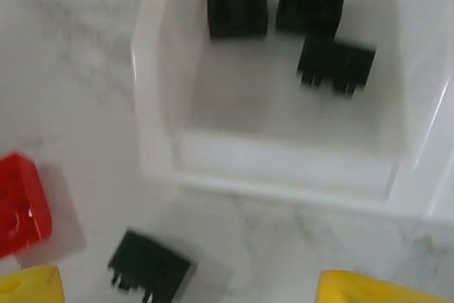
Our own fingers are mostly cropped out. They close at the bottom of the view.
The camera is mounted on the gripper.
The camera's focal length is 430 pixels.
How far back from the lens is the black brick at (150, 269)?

approx. 0.18 meters

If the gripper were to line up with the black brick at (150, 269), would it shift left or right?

left

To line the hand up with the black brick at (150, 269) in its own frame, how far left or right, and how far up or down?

left 0.02 meters, then down 0.06 meters

